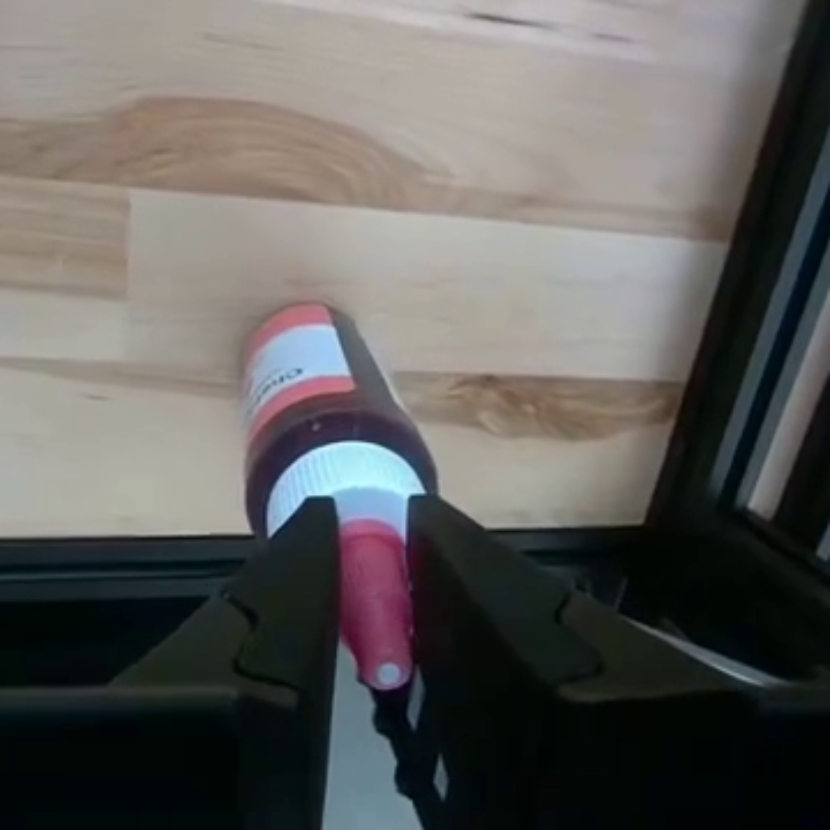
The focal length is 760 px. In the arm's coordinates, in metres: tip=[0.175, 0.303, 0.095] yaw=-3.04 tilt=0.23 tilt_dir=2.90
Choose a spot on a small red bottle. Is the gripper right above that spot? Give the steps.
Small red bottle: at (303, 416)
Going straight down, the gripper lands at: (366, 494)
Offset right in the picture ≈ -0.007 m
Offset up in the picture ≈ 0.005 m
Picture right, in the arm's axes = (cos(yaw), sin(yaw)) = (cos(-3.04), sin(-3.04)) = (-0.995, -0.101)
Picture up, in the arm's axes = (-sin(yaw), cos(yaw)) = (0.101, -0.995)
Move = offset right × picture right + offset up × picture up = -0.007 × (-0.995, -0.101) + 0.005 × (0.101, -0.995) = (0.007, -0.004) m
New position = tip + move = (0.175, 0.303) + (0.007, -0.004) = (0.182, 0.299) m
Distance to move = √(0.007² + (-0.004)²) = 0.008 m
Lined up (within 0.02 m)? 0.008 < 0.02, so yes
